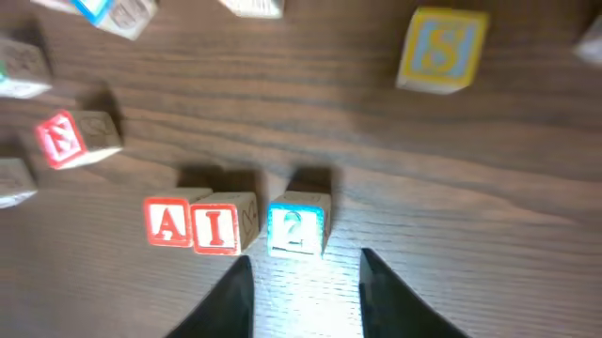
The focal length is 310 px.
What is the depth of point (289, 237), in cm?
16.0
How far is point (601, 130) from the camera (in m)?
0.147
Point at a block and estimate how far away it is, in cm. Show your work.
Pixel: (446, 31)
Edges: (406, 42), (479, 58)
Size in the image = √((479 − 406)² + (58 − 42)²) = 75 px
Real size ≈ 3.2 cm
Distance from the camera = focal length × real size / size in the image = 310 × 3.2 / 75 = 13.2 cm
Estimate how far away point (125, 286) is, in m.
0.232
